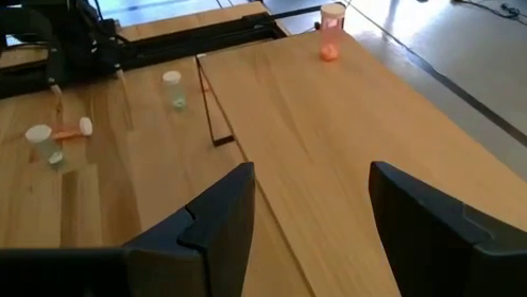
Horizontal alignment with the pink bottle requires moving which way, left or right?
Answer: Hmm, right.
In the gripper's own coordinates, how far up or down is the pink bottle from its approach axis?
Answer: Nudge it 1.3 inches up.
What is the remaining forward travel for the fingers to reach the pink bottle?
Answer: 11.7 inches from the fingertips.
